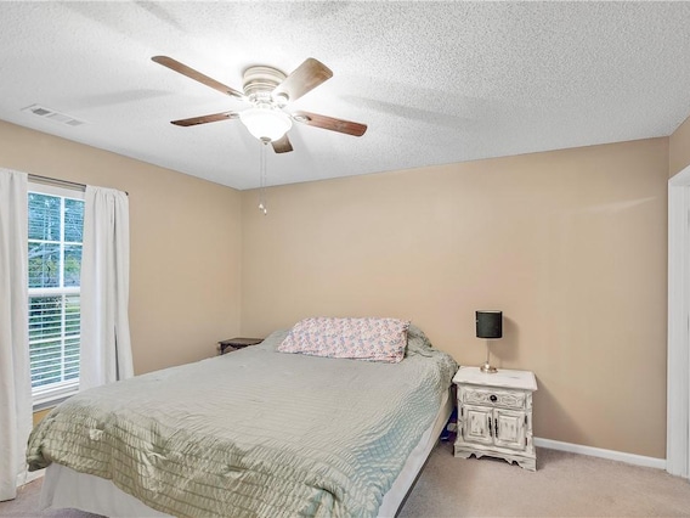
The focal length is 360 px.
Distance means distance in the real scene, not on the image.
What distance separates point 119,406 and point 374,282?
2.36 meters

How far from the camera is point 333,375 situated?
271 centimetres

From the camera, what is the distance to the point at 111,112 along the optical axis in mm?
2432

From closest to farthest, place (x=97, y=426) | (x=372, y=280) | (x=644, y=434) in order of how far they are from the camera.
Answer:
(x=97, y=426) < (x=644, y=434) < (x=372, y=280)

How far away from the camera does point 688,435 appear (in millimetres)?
2423

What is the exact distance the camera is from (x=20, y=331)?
257 cm

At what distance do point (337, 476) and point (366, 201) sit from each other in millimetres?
2824

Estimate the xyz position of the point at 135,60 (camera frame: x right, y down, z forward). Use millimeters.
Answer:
(-1018, -969, 1819)

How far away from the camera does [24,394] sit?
258 centimetres

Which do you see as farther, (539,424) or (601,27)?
(539,424)

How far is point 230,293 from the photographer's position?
4.41m

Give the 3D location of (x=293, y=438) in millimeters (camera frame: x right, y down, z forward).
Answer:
(-227, 798, 1627)

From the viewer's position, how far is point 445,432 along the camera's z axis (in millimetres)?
3148

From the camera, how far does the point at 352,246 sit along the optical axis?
3.86 m

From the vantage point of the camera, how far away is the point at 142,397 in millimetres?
2147

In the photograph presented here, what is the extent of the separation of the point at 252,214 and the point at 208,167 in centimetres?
99

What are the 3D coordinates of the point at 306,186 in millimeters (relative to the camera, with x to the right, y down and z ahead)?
(-427, -821, 4143)

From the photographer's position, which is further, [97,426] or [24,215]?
[24,215]

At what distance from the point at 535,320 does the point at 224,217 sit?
11.4 ft

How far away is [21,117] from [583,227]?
4.18 metres

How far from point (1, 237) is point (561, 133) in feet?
12.9

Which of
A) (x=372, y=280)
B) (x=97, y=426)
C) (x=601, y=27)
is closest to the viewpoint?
(x=601, y=27)

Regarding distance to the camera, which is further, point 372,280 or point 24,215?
point 372,280
